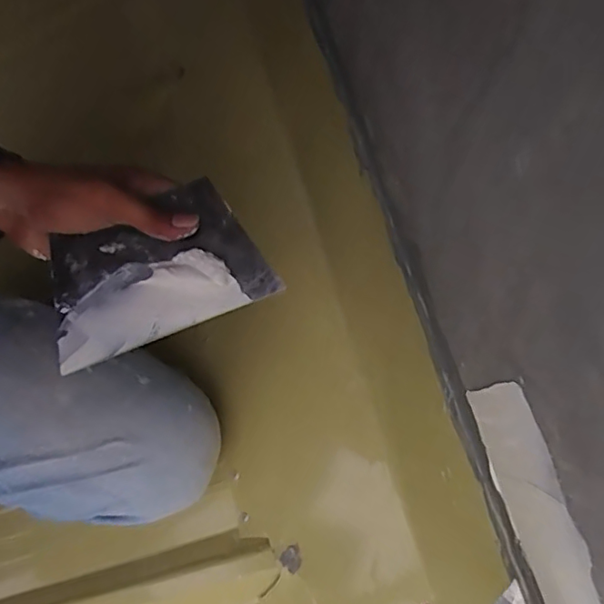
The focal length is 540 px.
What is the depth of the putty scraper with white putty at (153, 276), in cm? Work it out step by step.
Opposite edges: (60, 369), (282, 282)
Actual size ≈ 16.2 cm
Size in pixels = √((282 - 60)² + (369 - 282)²) = 238 px
Distance = focal length × actual size / size in pixels = 540 × 16.2 / 238 = 36.8 cm
